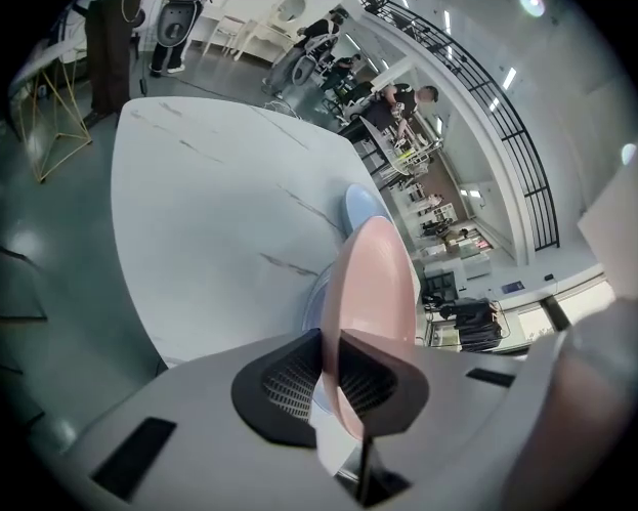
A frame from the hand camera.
### Estimate how far the pink plate at (373, 280) lies from the spot at (181, 209) in the physical scene. (Unit: m)
I'd say 0.232 m.

### Is it the case that the pink plate at (373, 280) lies farther from the camera than the spot at (357, 180)?
No.

### The spot at (284, 163) and the spot at (414, 258): how much farther off is the second one? (Unit: m)
It's 3.228 m farther away.

### is the spot at (181, 209) further away than 0.06 m from cam
Yes.

### Now determine: the spot at (453, 247) or the spot at (365, 348), which is farther from the camera?
I'd go with the spot at (453, 247).

### If I'm looking through this camera, how far away is the spot at (260, 169)? (Unit: m)
I'd say 0.228 m.

### Find the real distance, not the image one, between the spot at (357, 180) and the spot at (453, 247). (Unit: m)
roughly 4.899 m

